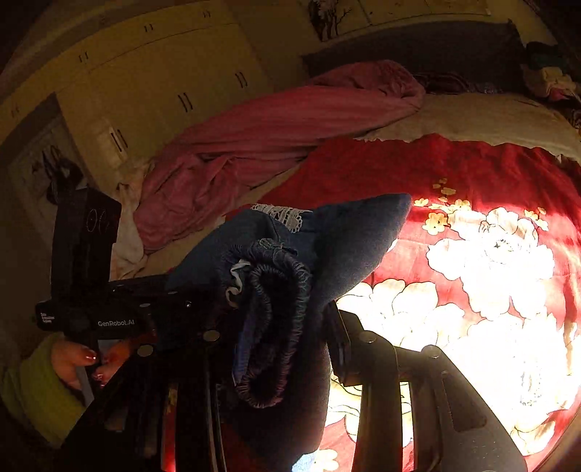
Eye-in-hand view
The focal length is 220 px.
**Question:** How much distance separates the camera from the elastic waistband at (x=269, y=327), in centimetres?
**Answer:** about 10.8 centimetres

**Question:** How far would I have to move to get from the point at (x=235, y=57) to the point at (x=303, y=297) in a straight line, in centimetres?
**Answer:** about 301.0 centimetres

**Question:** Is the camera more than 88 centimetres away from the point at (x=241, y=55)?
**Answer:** yes

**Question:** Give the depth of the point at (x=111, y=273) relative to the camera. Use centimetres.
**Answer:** about 54.6 centimetres

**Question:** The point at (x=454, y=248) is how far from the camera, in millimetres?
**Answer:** about 191 millimetres

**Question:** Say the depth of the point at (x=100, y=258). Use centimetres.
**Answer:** about 14.0 centimetres

